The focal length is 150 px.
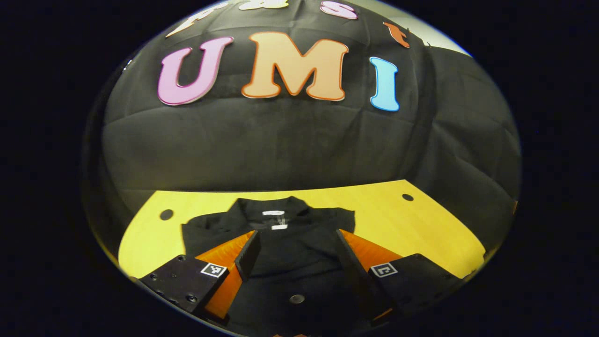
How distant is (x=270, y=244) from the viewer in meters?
0.265

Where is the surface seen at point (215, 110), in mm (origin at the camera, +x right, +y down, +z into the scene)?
(-254, -204, 362)

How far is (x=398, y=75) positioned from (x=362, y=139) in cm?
39.5

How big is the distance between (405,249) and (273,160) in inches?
19.52

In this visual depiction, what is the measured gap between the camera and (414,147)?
550mm

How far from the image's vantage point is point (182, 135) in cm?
35.4

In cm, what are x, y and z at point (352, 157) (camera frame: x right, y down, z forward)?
(19.2, -5.2, 50.8)

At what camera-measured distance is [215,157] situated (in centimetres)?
42.3

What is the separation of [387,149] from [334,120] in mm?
270

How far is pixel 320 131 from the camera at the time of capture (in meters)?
0.451

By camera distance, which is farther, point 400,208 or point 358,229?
point 400,208

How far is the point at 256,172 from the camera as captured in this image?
48.3 centimetres

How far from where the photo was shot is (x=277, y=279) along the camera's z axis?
0.607 ft

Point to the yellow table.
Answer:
(421, 229)

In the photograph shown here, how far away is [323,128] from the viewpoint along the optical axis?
0.447m

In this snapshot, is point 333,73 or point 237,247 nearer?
point 237,247

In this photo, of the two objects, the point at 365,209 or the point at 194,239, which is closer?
the point at 194,239

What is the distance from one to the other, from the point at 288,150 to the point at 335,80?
0.995 ft
